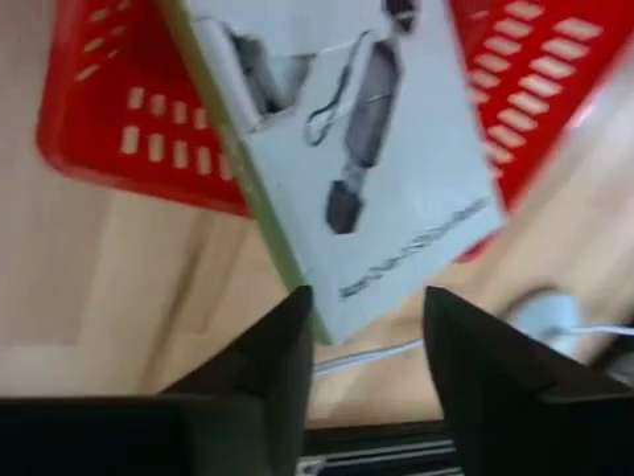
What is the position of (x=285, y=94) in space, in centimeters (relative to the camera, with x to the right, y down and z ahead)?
(-0.8, -3.8, 11.4)

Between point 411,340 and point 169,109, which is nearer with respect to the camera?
point 169,109

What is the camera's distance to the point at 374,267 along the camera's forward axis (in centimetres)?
13.3

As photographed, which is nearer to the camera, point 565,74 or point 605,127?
point 565,74

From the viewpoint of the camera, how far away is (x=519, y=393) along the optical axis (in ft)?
0.211

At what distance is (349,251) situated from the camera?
0.128 metres

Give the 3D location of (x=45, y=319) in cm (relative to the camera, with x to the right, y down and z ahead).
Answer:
(-12.6, 3.8, 20.5)

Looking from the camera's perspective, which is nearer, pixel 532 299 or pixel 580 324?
pixel 532 299

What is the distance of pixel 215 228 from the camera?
199mm

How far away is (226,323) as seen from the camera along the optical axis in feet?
0.780

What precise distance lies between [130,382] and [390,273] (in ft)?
0.594

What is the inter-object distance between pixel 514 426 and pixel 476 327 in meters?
0.020

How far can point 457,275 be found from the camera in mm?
301

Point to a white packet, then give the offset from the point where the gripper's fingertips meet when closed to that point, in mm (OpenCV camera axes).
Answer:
(338, 146), offset (-9, -44, 13)

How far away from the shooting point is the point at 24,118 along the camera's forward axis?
0.157 meters

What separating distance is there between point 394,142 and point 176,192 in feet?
0.220

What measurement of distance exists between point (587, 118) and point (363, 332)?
7.30 inches

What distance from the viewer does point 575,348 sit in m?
0.412
